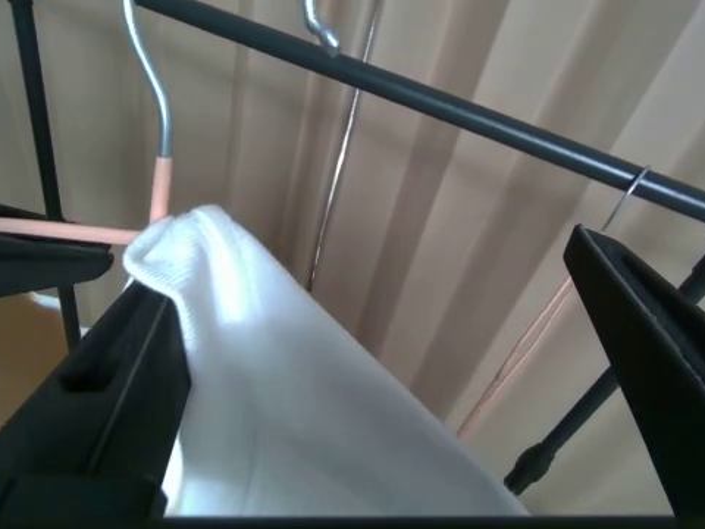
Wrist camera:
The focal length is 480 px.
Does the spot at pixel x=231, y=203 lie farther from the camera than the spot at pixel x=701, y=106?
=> yes
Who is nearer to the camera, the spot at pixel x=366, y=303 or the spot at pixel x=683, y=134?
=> The spot at pixel x=683, y=134 is closest.
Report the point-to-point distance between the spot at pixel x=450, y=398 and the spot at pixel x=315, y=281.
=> approx 16.8 inches
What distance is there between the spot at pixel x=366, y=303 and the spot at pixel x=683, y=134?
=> Roughly 24.8 inches in a straight line.
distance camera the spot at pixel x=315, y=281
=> It's 39.8 inches away.
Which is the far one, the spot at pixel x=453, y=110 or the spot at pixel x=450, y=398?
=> the spot at pixel x=450, y=398
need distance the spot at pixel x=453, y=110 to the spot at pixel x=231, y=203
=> Straight line: 25.4 inches.
